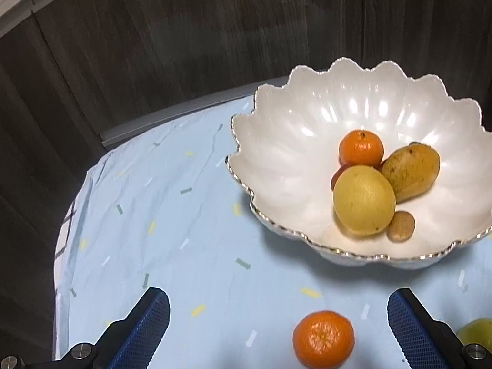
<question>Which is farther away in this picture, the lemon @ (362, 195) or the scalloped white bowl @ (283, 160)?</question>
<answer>the scalloped white bowl</answer>
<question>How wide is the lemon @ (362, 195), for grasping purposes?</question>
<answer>5.2 cm</answer>
